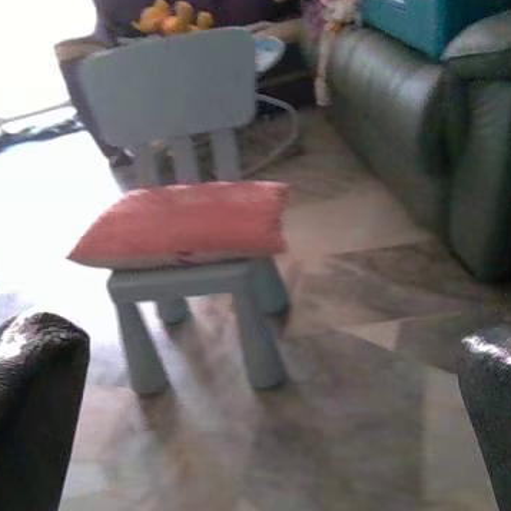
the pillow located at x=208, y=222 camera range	108.3 centimetres
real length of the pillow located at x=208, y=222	39.2 centimetres
